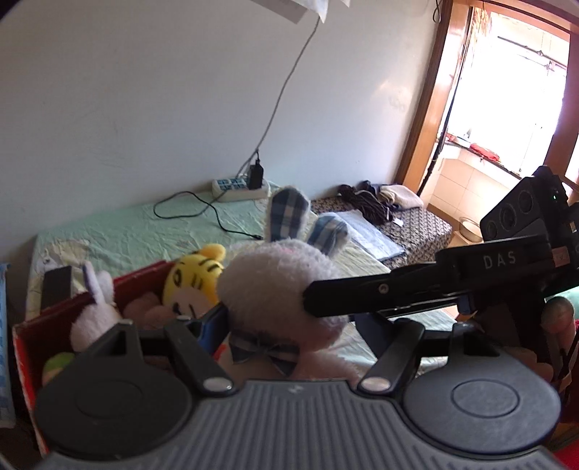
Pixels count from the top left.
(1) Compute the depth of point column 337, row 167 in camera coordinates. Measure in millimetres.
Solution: 1120 mm
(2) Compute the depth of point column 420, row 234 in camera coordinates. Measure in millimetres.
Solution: 1098 mm
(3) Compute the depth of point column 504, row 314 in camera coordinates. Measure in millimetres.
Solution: 120 mm
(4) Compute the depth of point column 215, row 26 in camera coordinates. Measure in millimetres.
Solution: 496 mm
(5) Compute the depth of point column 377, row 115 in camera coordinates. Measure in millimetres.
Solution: 1102 mm
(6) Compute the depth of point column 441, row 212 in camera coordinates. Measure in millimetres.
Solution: 2577 mm
